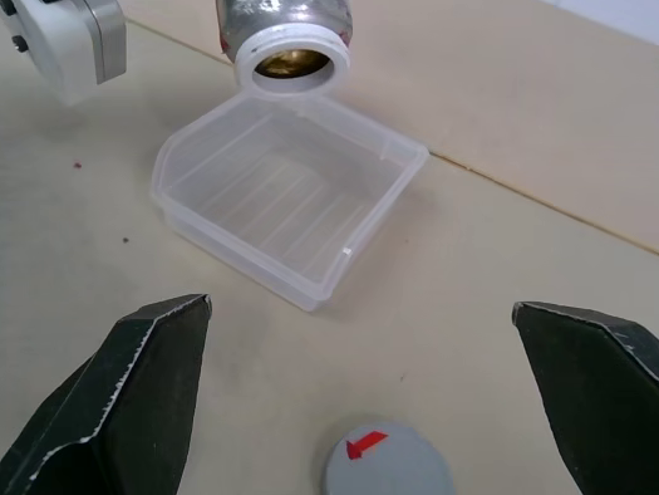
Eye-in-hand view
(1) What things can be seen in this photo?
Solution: A clear plastic tray, a silvery container with a white rim, a grey disc with a red arrow, part of a white and grey device, and two dark gripper fingers.
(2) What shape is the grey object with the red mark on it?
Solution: Round, like a disc
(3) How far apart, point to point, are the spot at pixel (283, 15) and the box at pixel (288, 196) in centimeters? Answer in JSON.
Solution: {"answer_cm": 10.0}
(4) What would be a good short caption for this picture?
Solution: Gripper's view of a tabletop with a clear tray
